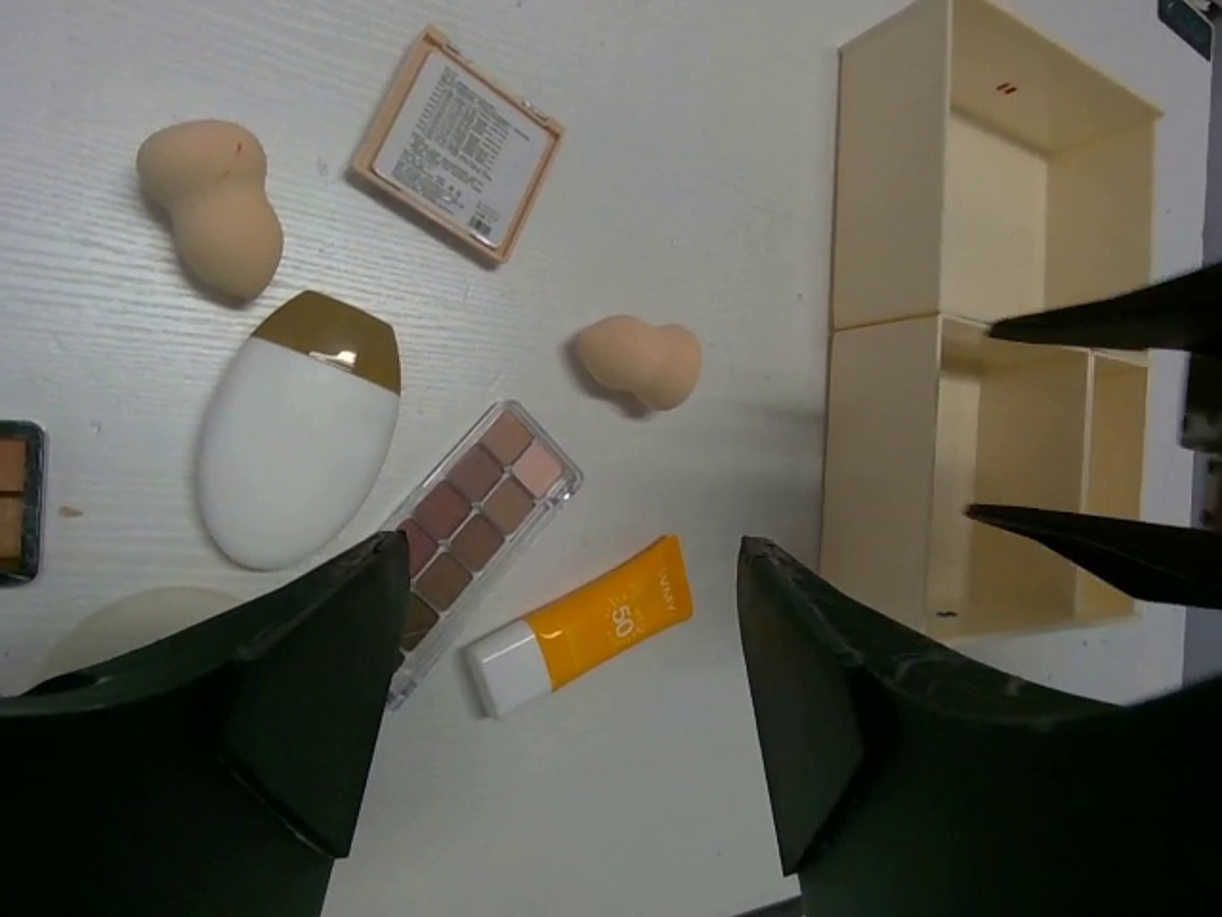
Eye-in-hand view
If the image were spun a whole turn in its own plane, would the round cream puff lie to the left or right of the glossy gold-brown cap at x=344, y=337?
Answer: left
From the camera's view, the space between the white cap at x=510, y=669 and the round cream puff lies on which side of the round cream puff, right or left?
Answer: right
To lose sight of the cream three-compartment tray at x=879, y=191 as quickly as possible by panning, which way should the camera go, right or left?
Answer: left
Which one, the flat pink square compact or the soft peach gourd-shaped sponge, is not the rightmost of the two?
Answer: the flat pink square compact
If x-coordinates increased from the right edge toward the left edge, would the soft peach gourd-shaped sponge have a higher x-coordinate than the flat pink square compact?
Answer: no
